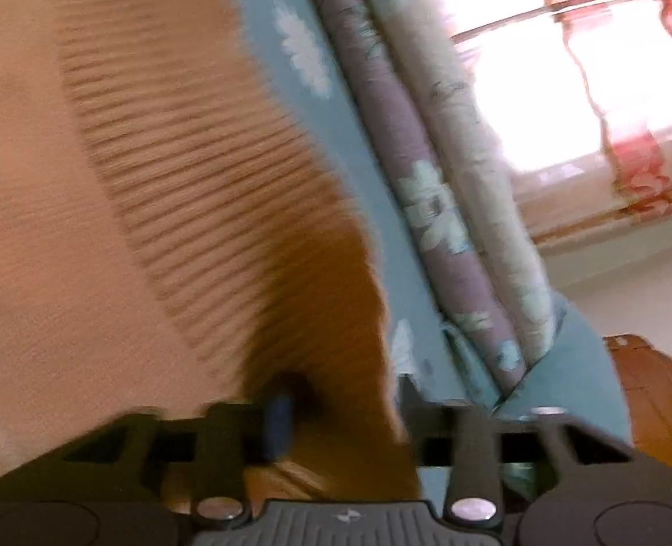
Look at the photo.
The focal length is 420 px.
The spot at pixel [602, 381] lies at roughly 73.9 cm from the camera.
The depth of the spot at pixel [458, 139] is 67.1 cm.
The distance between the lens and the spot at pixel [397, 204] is 69.1 cm.
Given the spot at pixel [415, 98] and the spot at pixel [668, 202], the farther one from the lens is the spot at pixel [668, 202].
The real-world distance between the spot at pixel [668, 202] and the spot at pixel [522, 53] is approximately 108.6 cm.
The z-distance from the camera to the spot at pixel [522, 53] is 177.2 cm.
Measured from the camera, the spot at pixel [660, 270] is 173.4 cm away.
